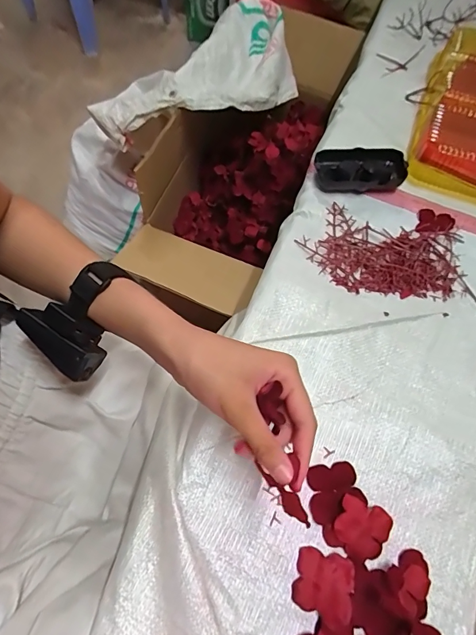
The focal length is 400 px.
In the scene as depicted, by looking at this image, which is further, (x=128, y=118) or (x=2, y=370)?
(x=128, y=118)

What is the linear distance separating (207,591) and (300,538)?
0.088 meters

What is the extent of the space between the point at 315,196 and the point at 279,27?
0.481m

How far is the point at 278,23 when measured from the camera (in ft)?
2.446

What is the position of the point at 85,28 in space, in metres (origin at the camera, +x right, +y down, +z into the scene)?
(-0.504, -0.958, 1.311)

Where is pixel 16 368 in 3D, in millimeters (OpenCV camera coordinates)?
(-190, 44, 339)

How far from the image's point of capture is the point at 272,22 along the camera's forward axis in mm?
761

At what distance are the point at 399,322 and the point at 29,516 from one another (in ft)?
1.299

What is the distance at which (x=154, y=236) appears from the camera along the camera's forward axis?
741 millimetres

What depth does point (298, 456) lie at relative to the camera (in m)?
0.265

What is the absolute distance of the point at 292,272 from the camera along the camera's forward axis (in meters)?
0.437

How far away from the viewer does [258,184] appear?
79.0 centimetres

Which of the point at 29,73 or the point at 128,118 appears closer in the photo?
the point at 128,118

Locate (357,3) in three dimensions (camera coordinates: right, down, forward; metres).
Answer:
(0.261, -0.682, 0.859)

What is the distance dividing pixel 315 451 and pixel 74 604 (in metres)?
0.243

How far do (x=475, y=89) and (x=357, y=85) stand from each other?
6.20 inches

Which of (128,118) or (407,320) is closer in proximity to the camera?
(407,320)

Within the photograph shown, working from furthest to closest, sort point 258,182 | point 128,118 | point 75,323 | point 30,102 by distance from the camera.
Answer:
point 30,102, point 258,182, point 128,118, point 75,323

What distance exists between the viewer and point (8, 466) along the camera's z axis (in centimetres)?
32.1

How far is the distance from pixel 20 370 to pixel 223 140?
639mm

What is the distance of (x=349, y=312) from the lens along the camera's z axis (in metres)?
0.418

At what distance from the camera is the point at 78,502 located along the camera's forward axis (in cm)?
37.3

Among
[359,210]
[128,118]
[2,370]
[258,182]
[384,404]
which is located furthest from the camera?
[258,182]
